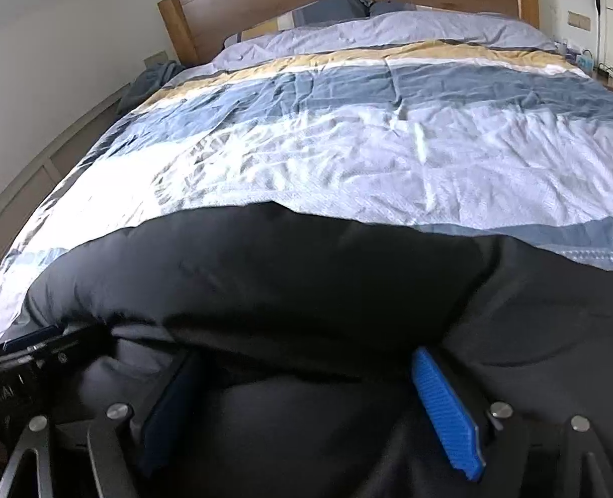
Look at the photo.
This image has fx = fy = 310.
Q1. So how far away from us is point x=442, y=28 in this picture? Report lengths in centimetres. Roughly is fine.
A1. 80

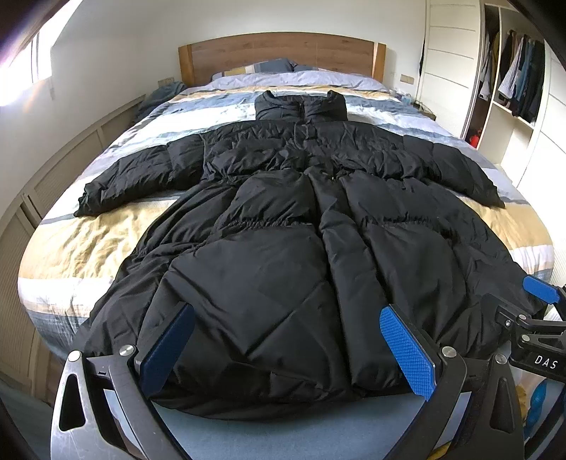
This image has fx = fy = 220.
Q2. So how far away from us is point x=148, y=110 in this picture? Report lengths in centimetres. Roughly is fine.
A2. 132

